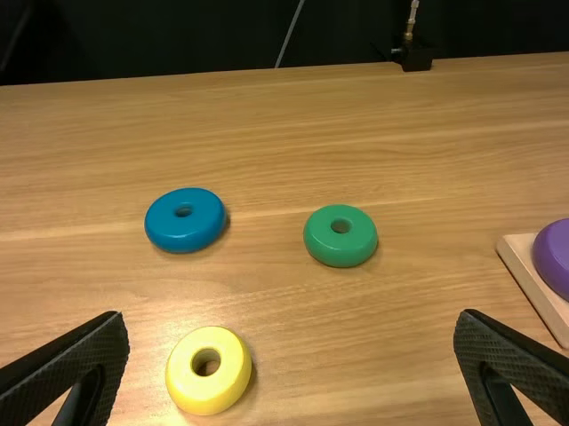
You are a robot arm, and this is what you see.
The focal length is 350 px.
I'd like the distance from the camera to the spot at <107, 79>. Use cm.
It's about 55.4 centimeters away.
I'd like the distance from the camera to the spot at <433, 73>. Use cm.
It's about 54.8 centimeters away.
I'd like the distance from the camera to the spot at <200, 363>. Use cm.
It's about 20.2 centimeters away.
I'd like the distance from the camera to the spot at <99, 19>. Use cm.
It's about 55.0 centimeters away.
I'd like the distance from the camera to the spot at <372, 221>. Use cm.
It's about 30.3 centimeters away.
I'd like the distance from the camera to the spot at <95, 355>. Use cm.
It's about 6.9 centimeters away.
